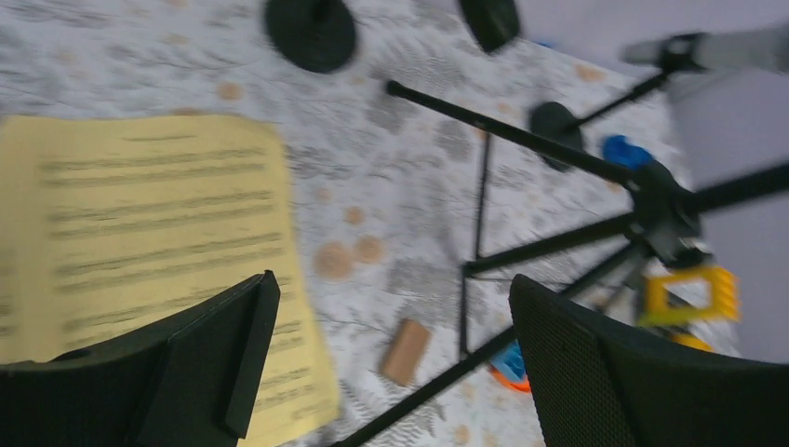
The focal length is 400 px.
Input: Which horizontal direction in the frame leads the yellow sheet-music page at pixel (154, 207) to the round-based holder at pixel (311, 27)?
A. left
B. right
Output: B.
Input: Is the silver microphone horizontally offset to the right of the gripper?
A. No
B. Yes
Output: B.
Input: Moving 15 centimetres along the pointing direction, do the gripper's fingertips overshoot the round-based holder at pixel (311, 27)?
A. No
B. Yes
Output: A.
